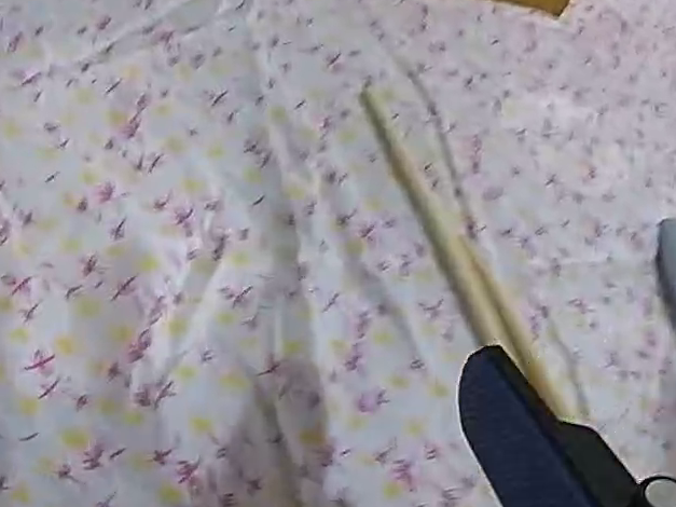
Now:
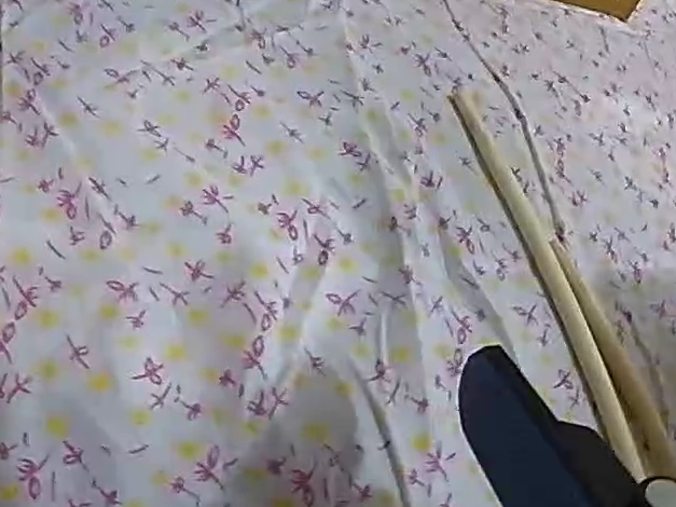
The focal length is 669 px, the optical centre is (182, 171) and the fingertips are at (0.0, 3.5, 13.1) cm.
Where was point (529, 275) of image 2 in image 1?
[435, 270]
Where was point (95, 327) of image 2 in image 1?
out of view
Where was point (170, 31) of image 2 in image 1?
[78, 35]
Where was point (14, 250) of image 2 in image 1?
out of view
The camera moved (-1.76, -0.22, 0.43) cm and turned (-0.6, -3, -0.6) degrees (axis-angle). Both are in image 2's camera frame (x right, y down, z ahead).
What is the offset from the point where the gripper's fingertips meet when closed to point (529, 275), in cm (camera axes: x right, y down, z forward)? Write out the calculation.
In image 1: (435, 270)
Lens distortion: too large to triangulate
Estimated depth ~ 16.5 cm
Right of the camera ~ 9.6 cm
Down from the camera ~ 2.9 cm
Offset = (right, down, depth) - fingertips = (9.6, 2.9, 16.5) - (0.0, 3.5, 13.1) = (9.6, -0.6, 3.4) cm
Would the fingertips close on that exact spot? no
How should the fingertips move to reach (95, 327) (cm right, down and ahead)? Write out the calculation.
In image 1: out of view, so can't triangulate
Estimated depth ~ 14.1 cm
Right of the camera = (x - centre x) * depth / focal length = (95 - 182) * 14.1 / 669 = -1.8 cm
Down from the camera = (y - centre y) * depth / focal length = (327 - 171) * 14.1 / 669 = 3.3 cm
Offset = (right, down, depth) - fingertips = (-1.8, 3.3, 14.1) - (0.0, 3.5, 13.1) = (-1.8, -0.2, 1.0) cm
Would the fingertips close on that exact spot? maybe
